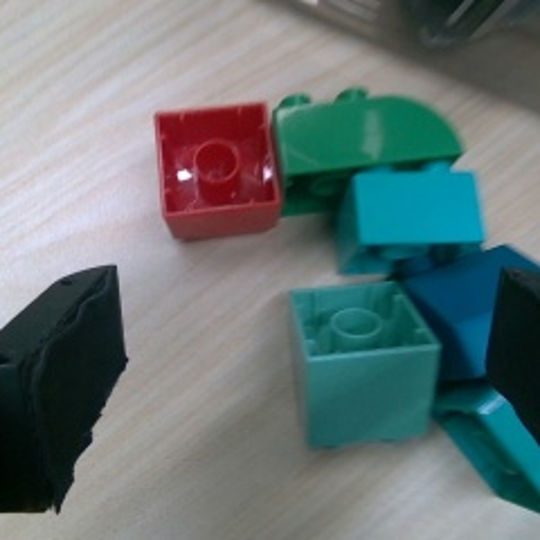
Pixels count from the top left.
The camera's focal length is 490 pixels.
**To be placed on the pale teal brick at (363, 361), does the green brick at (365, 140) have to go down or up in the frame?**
Down

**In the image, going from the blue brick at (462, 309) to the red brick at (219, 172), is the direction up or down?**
Up

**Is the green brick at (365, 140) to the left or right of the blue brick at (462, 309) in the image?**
Left

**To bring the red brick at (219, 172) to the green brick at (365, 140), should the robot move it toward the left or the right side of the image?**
Right

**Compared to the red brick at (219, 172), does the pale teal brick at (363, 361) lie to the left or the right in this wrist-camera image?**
Right

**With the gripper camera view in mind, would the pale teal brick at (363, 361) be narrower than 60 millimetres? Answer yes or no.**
Yes

